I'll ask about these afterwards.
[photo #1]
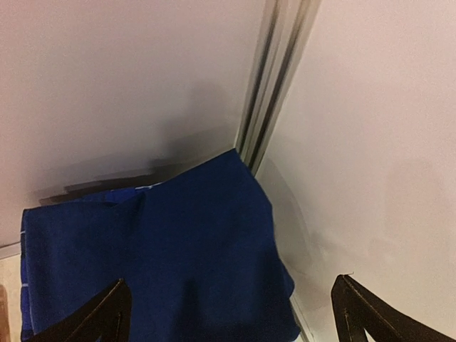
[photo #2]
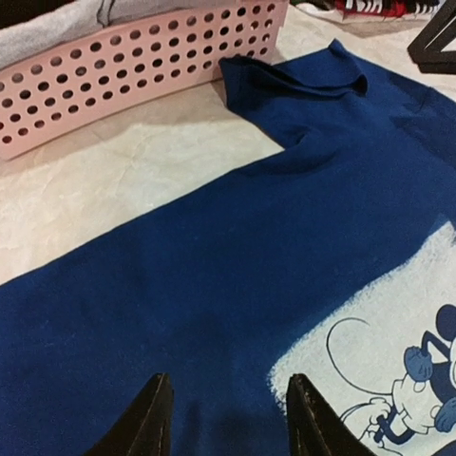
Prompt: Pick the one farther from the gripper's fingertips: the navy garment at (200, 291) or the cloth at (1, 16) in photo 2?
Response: the cloth

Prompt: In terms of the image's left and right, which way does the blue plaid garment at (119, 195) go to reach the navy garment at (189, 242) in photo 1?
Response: right

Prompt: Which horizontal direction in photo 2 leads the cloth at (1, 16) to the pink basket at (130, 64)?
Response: right

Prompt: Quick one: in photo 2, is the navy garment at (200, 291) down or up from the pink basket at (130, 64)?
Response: down

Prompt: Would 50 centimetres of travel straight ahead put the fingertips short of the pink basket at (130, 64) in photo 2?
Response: no

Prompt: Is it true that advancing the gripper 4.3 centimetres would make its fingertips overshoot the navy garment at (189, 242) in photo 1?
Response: no

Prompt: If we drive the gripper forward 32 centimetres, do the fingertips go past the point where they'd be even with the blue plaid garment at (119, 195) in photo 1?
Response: yes

